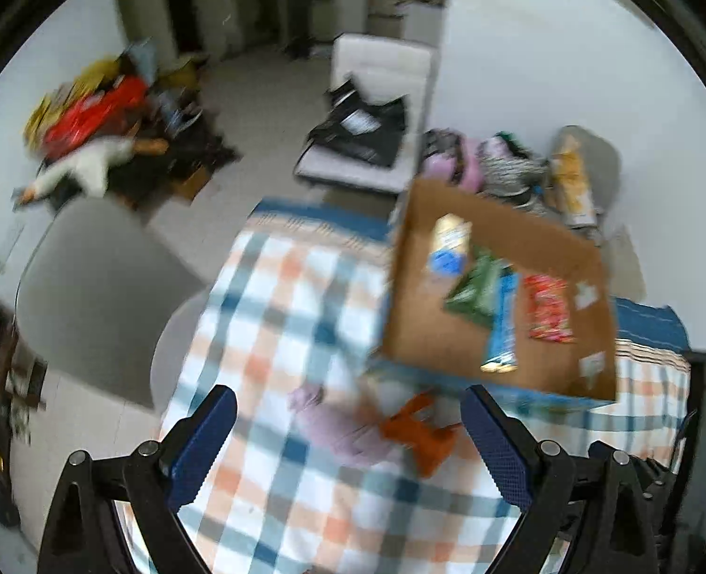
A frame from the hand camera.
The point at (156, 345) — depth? 61.6 cm
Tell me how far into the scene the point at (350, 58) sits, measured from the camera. 88.5 cm
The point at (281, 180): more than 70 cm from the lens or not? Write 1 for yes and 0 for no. 1
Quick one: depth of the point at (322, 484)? 26.3 cm
